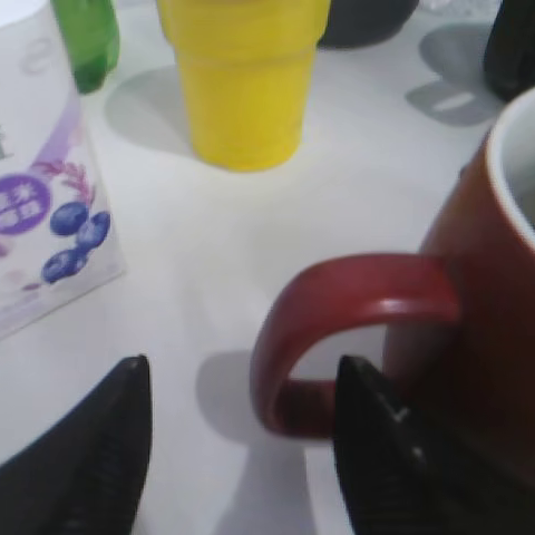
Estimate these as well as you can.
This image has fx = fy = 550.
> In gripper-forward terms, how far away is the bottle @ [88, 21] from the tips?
about 17.6 centimeters
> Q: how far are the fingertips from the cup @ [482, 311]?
about 5.4 centimeters
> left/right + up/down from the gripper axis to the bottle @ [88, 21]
left by 6.9 centimeters, up by 8.2 centimeters
